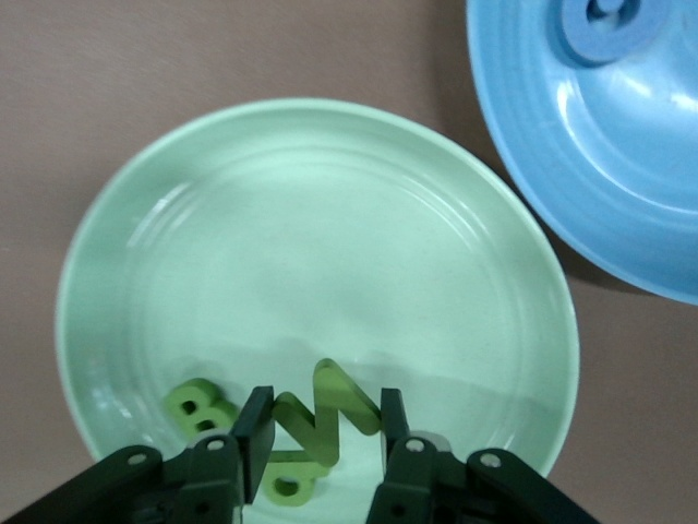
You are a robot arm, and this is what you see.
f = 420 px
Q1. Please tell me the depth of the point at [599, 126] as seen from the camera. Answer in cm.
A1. 14.9 centimetres

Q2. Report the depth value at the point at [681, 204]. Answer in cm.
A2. 15.1 centimetres

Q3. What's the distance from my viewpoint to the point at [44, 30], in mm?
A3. 166 millimetres

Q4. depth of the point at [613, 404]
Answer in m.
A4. 0.175 metres

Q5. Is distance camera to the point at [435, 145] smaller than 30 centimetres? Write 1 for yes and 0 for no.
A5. 1

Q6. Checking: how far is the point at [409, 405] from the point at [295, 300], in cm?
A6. 6.6 centimetres

